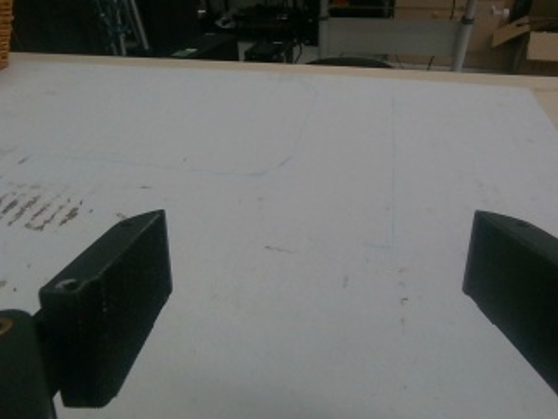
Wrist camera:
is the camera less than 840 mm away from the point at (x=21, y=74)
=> yes
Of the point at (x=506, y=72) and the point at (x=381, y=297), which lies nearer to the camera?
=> the point at (x=381, y=297)
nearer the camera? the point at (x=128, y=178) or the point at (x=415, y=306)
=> the point at (x=415, y=306)
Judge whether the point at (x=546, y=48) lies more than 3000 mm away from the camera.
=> no
